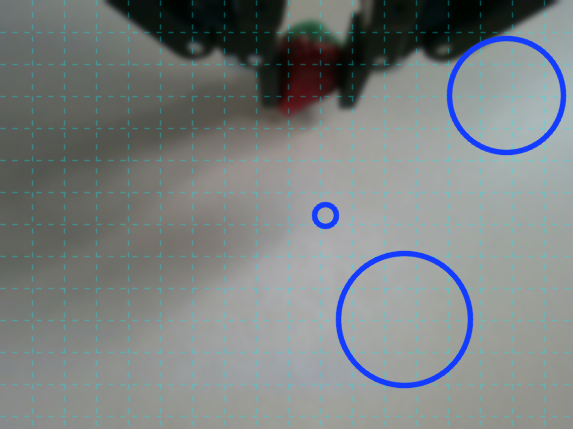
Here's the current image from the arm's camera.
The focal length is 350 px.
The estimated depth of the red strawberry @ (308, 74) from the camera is 14 centimetres.
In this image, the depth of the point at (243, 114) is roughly 17 centimetres.
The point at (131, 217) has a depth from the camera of 15 centimetres.
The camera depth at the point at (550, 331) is 19 centimetres.
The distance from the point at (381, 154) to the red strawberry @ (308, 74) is 6 centimetres.
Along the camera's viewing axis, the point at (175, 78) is 16 centimetres out.
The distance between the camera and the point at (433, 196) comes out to 19 centimetres.
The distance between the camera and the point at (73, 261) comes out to 14 centimetres.
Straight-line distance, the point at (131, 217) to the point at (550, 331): 22 centimetres.
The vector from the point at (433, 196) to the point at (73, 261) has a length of 18 centimetres.
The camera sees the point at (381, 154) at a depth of 18 centimetres.
